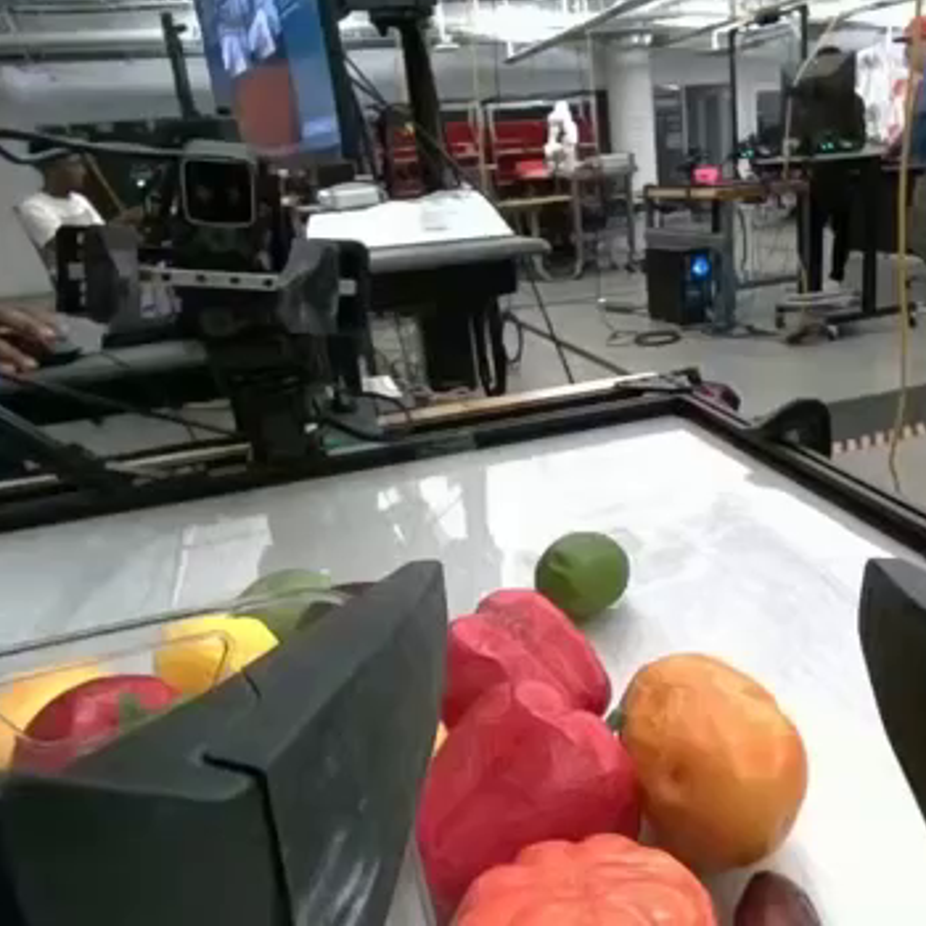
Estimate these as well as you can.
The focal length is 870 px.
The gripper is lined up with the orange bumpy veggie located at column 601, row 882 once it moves 0.2 cm left and 12.9 cm down.
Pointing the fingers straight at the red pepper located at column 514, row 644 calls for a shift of 3.3 cm left and 14.2 cm down.
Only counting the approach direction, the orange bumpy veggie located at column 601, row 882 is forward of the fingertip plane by 7.7 cm.
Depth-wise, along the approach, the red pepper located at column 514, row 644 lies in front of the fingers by 21.1 cm.
